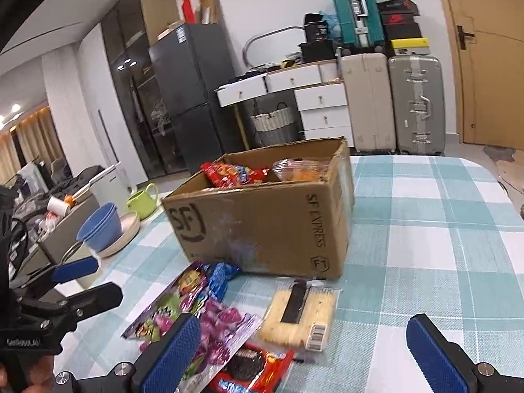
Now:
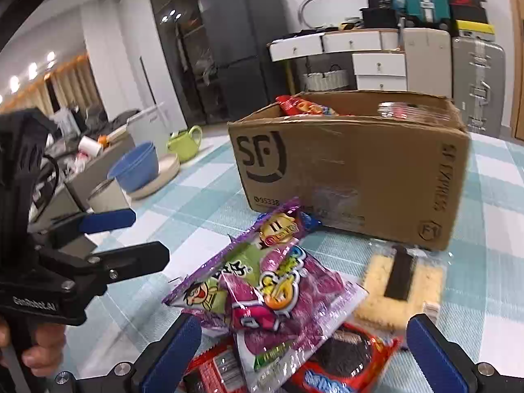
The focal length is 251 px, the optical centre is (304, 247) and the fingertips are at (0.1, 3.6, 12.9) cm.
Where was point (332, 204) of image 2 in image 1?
[244, 254]
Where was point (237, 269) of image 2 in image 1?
[166, 311]
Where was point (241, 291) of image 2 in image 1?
[168, 325]
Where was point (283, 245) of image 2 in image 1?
[193, 292]
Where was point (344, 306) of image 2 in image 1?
[246, 331]
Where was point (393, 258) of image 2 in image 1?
[290, 291]
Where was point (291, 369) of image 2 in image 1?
[209, 378]
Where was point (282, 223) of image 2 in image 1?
[192, 277]
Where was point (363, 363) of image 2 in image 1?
[258, 371]
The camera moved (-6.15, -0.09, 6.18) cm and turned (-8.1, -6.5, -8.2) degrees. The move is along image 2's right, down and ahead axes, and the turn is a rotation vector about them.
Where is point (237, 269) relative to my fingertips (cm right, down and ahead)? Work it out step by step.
In image 1: (166, 311)
Lens distortion: too large to triangulate
Estimated depth ≈ 13.2 cm
Right of the camera = (x - centre x) × depth / focal length = (237 - 304) × 13.2 / 251 = -3.5 cm
Down from the camera = (y - centre y) × depth / focal length = (269 - 247) × 13.2 / 251 = 1.2 cm
Offset = (right, down, depth) - fingertips = (-3.5, 1.2, 13.2) - (0.1, 3.6, 12.9) = (-3.6, -2.4, 0.3) cm
If I closed now, would that point be between the fingertips? no
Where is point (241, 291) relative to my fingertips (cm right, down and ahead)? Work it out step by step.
In image 1: (168, 325)
Lens distortion: too large to triangulate
Estimated depth ≈ 12.4 cm
Right of the camera ≈ -3.2 cm
Down from the camera ≈ 2.3 cm
Offset = (right, down, depth) - fingertips = (-3.2, 2.3, 12.4) - (0.1, 3.6, 12.9) = (-3.3, -1.3, -0.5) cm
If I closed now, would that point be between the fingertips? maybe
